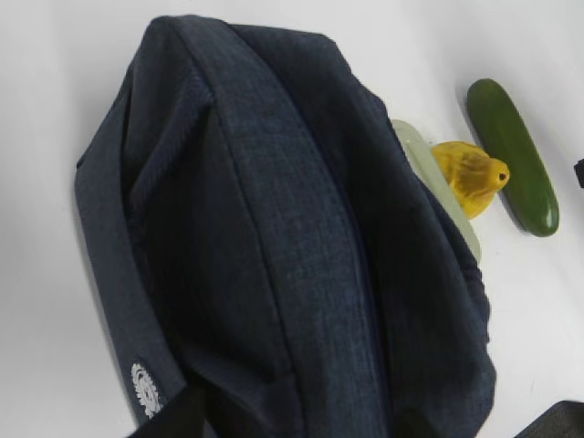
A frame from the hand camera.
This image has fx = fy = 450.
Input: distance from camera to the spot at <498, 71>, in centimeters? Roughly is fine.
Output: ~51cm
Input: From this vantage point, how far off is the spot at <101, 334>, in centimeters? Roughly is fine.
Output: ~30cm
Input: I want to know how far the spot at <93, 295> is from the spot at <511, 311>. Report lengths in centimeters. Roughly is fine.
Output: ~36cm
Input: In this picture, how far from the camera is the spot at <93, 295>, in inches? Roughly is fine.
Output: ~12in
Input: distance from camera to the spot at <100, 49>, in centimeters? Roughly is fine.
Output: ~35cm
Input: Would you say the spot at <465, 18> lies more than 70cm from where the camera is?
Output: no
